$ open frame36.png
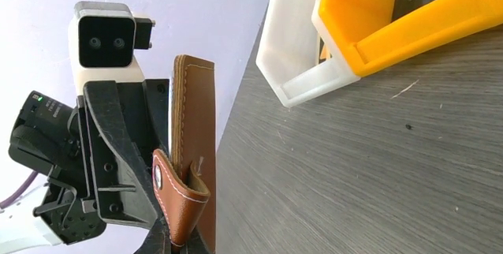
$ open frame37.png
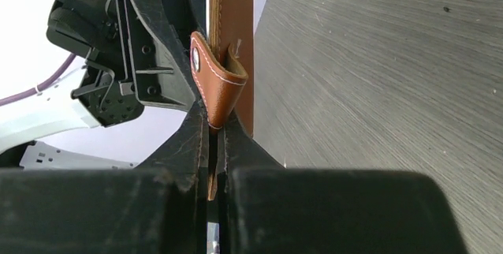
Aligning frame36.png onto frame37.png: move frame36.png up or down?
up

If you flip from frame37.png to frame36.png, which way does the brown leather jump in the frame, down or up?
down

